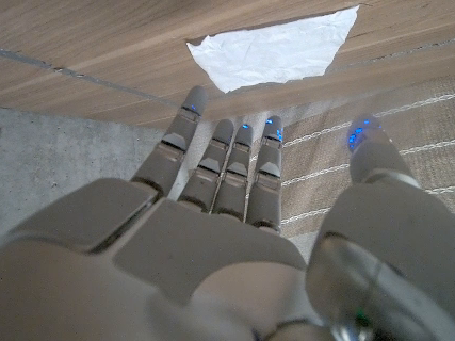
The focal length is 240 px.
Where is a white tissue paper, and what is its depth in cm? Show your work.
Location: (279, 53)
Endpoints: (203, 68), (345, 39)
Size in pixels = √((345 − 203)² + (68 − 39)²) = 145 px
Physical size ≈ 19.7 cm
Depth = focal length × physical size ÷ size in pixels = 240 × 19.7 ÷ 145 = 32.6 cm
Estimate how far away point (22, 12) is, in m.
0.202
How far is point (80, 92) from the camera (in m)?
0.398
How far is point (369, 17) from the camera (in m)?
0.278
